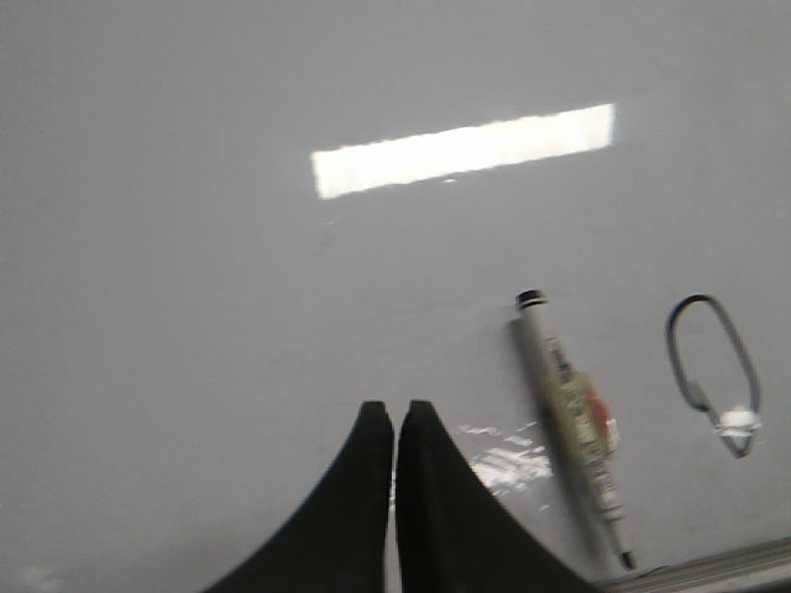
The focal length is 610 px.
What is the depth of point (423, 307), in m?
0.341
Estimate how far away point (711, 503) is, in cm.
32.4
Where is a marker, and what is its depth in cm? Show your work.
Location: (583, 419)
Opposite edges: (560, 439), (611, 414)
Apparent span = √((611 - 560)² + (439 - 414)²) = 57 px
True span ≈ 3.0 cm
Depth = focal length · true span / apparent span = 610 · 3.0 / 57 = 32.1 cm
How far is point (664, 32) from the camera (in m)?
0.413
